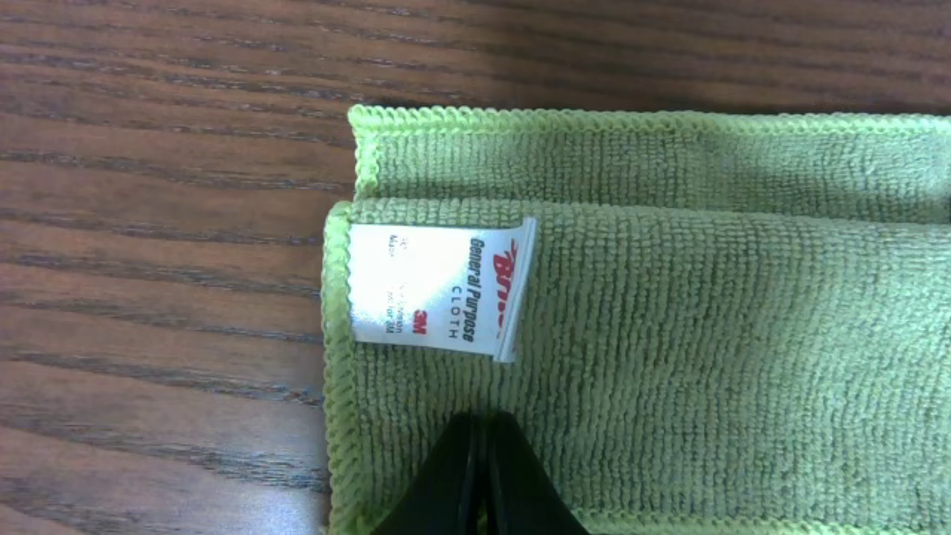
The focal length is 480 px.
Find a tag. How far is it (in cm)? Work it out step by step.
Position in the image: (437, 277)
Edges: (349, 290), (523, 290)
Apparent size = 523 - 349 = 174 px
Real size ≈ 3.1 cm
Distance = focal length × real size / apparent size = 480 × 3.1 / 174 = 8.6 cm
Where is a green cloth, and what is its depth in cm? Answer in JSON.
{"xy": [724, 387], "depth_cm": 8.9}
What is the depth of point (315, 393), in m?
0.10
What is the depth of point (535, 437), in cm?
9.1
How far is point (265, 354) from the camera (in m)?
0.10
